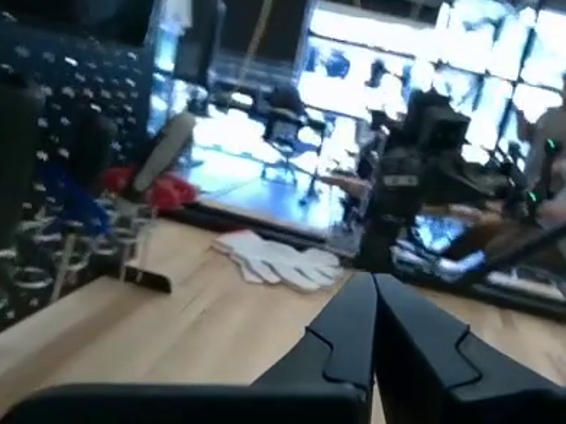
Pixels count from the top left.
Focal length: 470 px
How far does the camera sit from point (70, 246)?
1) 18.0 centimeters 2) 38.6 centimeters 3) 8.4 centimeters
=> 2
Guess how far point (238, 356) is from the lens.
1) 72.6 centimeters 2) 21.7 centimeters 3) 39.7 centimeters
=> 3
what depth is point (448, 381) at
1) 3.7 centimeters 2) 5.8 centimeters
=> 2
